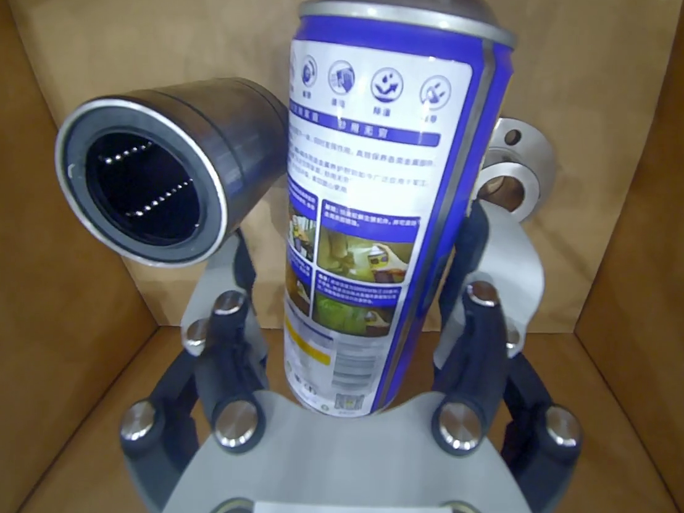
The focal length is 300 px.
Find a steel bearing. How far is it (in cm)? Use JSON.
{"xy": [155, 178], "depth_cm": 9.4}
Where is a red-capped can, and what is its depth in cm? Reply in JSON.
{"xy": [376, 154], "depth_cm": 7.1}
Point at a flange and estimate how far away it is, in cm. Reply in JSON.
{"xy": [519, 167], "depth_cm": 11.8}
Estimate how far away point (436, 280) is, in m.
0.098
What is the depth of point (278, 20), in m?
0.112
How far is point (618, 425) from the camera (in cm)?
12.9
